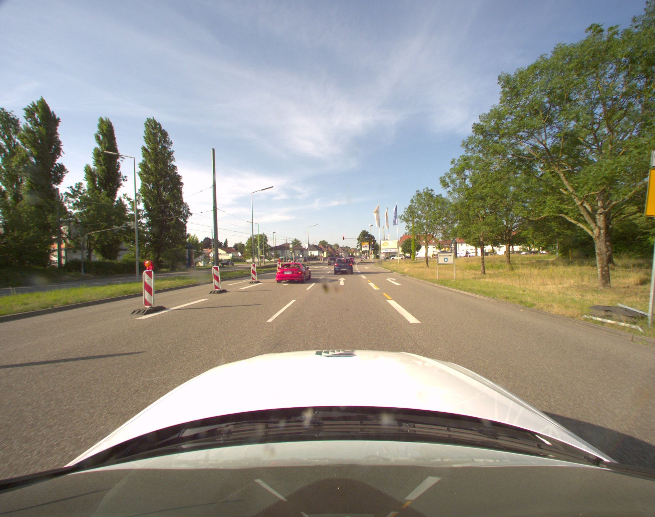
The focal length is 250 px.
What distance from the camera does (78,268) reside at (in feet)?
88.2

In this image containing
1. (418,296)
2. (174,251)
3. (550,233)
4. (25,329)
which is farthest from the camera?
(174,251)

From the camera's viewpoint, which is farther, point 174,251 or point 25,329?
point 174,251

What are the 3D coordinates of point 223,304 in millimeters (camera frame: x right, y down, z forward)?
(-3566, 1536, 8068)

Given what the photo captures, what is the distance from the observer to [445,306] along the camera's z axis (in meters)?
7.36

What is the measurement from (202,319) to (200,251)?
8306 cm

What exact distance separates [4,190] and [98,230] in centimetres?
2163

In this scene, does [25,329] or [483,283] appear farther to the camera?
[483,283]

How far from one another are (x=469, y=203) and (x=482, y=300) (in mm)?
10147

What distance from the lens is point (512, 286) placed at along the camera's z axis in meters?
10.8

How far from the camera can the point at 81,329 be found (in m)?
5.40

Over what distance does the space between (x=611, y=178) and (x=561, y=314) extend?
457 cm

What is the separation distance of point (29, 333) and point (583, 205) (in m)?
17.1

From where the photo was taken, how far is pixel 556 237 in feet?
71.0

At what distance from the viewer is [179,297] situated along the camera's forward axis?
9.62 metres

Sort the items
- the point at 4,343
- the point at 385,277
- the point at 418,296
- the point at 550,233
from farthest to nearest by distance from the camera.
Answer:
1. the point at 550,233
2. the point at 385,277
3. the point at 418,296
4. the point at 4,343

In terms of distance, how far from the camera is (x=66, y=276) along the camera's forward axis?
24.4 metres

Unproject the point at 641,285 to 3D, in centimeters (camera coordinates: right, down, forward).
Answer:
(1197, 110, 948)

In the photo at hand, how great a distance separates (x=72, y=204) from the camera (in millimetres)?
27528

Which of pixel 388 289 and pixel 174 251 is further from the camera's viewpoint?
pixel 174 251

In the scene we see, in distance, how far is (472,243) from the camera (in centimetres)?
2674

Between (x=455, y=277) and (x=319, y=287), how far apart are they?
26.9ft

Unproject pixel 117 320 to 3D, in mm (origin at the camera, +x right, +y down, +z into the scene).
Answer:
(-5379, 1574, 6145)
